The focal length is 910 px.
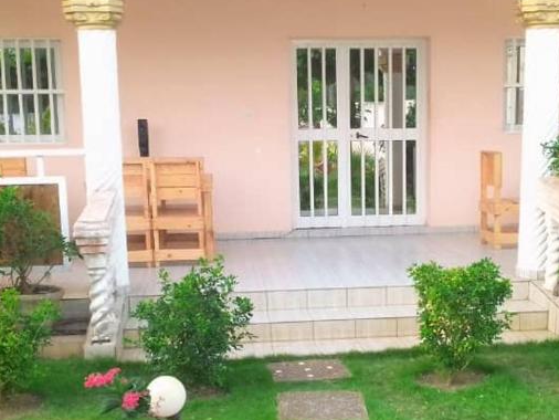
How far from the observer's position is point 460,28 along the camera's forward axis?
1087 centimetres

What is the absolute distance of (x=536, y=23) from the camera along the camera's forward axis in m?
8.07

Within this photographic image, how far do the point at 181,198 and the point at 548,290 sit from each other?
3.66 metres

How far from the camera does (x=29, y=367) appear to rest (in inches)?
246

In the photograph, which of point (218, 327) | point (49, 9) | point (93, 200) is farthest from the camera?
point (49, 9)

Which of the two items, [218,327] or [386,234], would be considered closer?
[218,327]

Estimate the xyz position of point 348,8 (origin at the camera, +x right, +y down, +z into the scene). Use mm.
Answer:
(810, -2344, 10719)

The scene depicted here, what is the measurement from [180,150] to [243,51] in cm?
136

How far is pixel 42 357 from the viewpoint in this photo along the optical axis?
23.8ft

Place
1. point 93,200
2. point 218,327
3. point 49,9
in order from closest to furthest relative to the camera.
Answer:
point 218,327
point 93,200
point 49,9

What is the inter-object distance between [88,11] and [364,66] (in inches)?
163

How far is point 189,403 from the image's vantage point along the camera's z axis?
6276mm

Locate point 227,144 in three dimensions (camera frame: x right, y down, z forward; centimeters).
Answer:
(-61, -77, 1075)

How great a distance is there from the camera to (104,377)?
16.8 feet

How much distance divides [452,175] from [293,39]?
2504mm

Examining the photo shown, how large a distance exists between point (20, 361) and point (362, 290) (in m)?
3.17

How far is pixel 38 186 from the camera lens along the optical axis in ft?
26.9

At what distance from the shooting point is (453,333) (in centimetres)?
646

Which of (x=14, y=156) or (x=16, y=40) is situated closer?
(x=14, y=156)

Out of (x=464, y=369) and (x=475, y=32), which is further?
(x=475, y=32)

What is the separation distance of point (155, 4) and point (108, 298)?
446 cm

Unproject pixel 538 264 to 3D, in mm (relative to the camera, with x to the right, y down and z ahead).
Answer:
(2394, 505, 8301)

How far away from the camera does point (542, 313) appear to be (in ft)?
25.7
